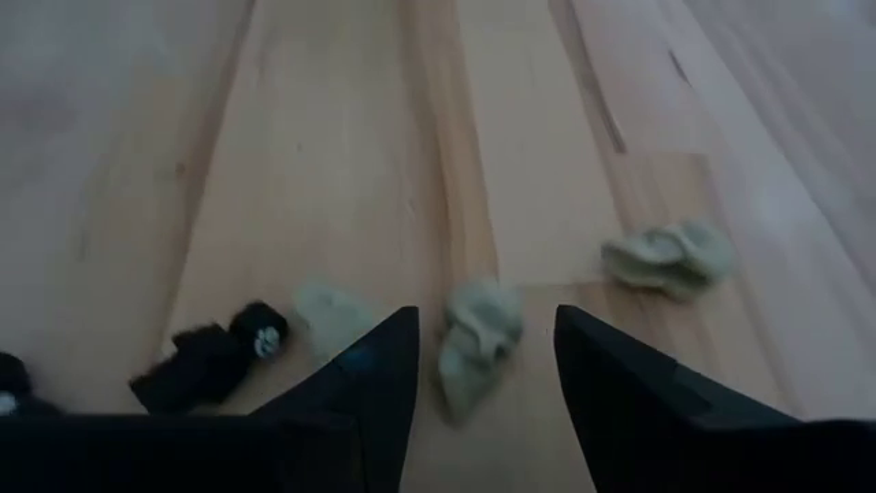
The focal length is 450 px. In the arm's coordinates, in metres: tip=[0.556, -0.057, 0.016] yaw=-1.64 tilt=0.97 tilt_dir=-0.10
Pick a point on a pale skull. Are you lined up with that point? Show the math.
Pale skull: at (475, 344)
Where the gripper would land, going straight down: (480, 324)
Gap right in the picture ~ -0.002 m
Gap up in the picture ~ -0.006 m
Picture right, in the arm's axes = (cos(yaw), sin(yaw)) = (cos(-1.64), sin(-1.64)) = (-0.069, -0.998)
Picture up, in the arm's axes = (-sin(yaw), cos(yaw)) = (0.998, -0.069)
Move = gap right * picture right + gap up * picture up = -0.002 * (-0.069, -0.998) + (-0.006) * (0.998, -0.069) = (-0.006, 0.002) m
New position = tip + move = (0.556, -0.057) + (-0.006, 0.002) = (0.550, -0.055) m
Distance to move = sqrt((-0.006)**2 + 0.002**2) = 0.006 m
Lined up (within 0.02 m)? 0.006 < 0.02, so yes
